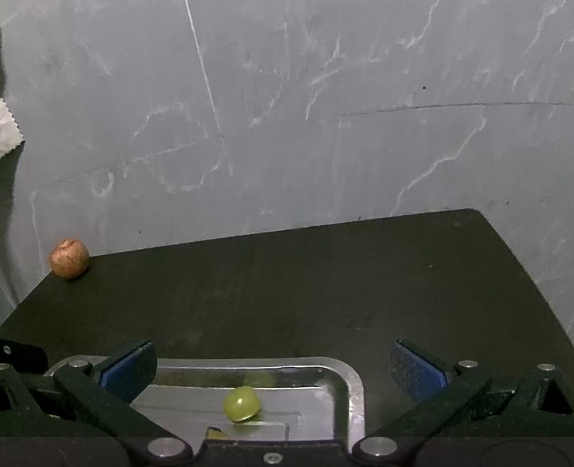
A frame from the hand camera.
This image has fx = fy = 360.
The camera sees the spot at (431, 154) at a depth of 437 mm.
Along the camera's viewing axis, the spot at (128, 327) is 373 mm out.
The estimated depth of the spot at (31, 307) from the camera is 450 mm.
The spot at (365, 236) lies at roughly 446 mm from the camera.
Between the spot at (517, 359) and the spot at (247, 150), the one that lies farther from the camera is the spot at (247, 150).
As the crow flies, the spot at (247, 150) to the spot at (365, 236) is 185 mm.
